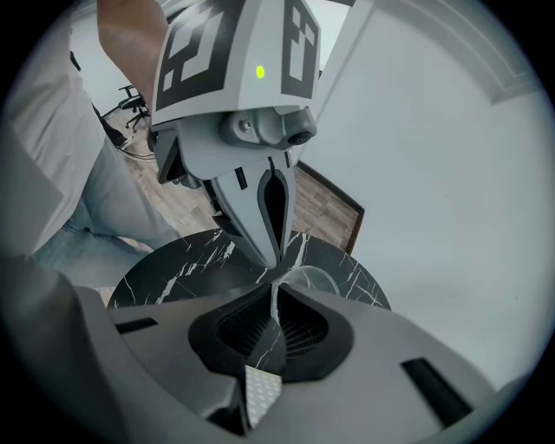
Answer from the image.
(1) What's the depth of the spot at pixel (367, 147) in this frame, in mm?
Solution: Maybe 873 mm.
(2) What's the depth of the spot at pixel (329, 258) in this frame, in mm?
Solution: Maybe 297 mm.
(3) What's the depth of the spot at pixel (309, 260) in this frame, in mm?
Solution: Maybe 284 mm.
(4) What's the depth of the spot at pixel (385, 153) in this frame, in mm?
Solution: Maybe 805 mm.
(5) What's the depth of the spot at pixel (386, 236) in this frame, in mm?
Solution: Maybe 866 mm.
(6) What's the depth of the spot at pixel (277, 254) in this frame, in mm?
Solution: Maybe 130 mm.
